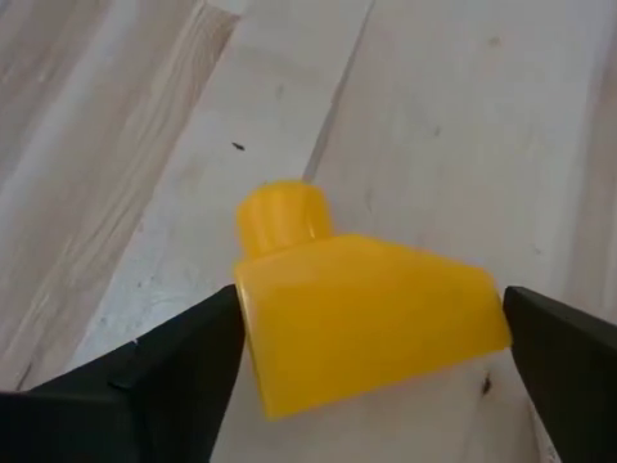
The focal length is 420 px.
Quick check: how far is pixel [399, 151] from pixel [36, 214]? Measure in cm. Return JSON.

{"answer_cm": 12.0}

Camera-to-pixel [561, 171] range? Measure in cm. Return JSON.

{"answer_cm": 14.3}

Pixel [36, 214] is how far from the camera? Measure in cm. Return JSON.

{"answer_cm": 13.8}

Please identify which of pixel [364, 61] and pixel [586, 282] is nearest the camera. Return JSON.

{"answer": "pixel [586, 282]"}

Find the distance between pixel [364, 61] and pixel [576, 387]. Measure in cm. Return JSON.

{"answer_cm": 12.6}

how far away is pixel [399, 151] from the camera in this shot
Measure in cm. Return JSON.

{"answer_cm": 14.5}

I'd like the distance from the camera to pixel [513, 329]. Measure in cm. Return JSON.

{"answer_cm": 9.7}

